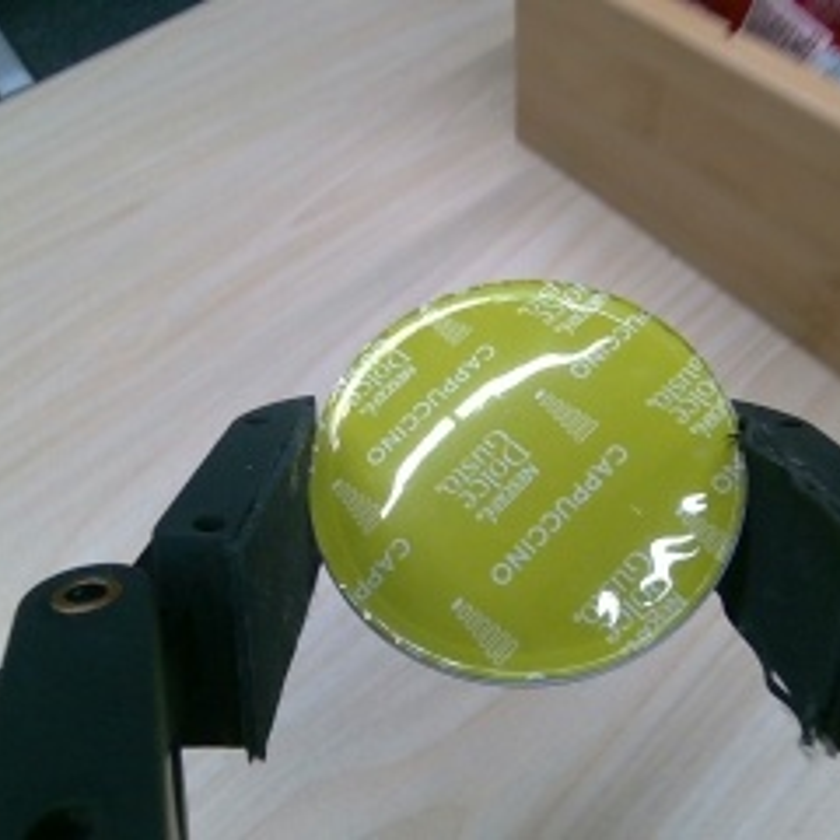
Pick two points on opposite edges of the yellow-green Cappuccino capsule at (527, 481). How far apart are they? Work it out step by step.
True size ≈ 4.9 cm
Edges: (313, 481), (743, 481)
Size in pixels = 743 − 313 = 430 px
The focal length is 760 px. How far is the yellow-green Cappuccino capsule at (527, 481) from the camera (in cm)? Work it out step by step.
Distance = focal length × true size / size in pixels = 760 × 4.9 / 430 = 8.7 cm
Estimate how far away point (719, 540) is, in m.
0.081
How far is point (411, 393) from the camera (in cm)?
9.0
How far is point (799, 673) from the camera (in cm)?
7.6
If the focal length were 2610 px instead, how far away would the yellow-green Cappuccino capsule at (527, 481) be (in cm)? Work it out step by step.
Distance = focal length × true size / size in pixels = 2610 × 4.9 / 430 = 29.7 cm
